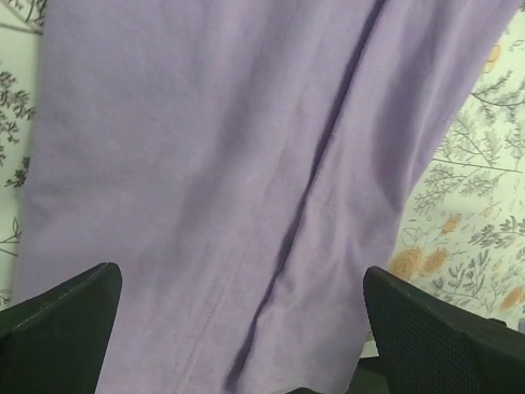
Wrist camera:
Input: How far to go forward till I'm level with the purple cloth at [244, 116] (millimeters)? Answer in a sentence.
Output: Looking down the gripper's axis, the fingertips are behind the purple cloth at [244, 116] by 78 millimeters.
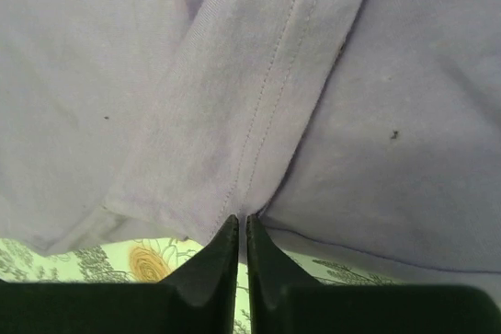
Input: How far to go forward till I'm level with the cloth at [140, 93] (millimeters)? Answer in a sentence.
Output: Looking down the gripper's axis, the fingertips are behind the cloth at [140, 93] by 66 millimeters.
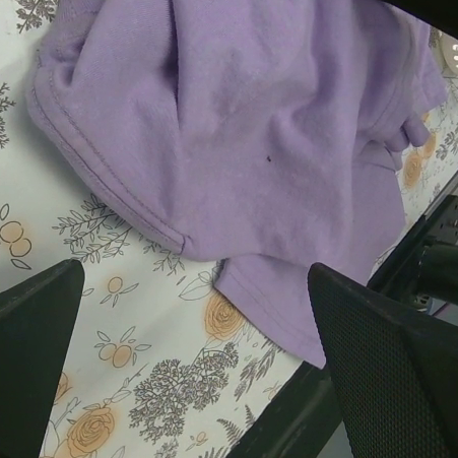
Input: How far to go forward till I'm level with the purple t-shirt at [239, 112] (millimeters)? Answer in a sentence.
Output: Looking down the gripper's axis, the fingertips are behind the purple t-shirt at [239, 112] by 91 millimeters.
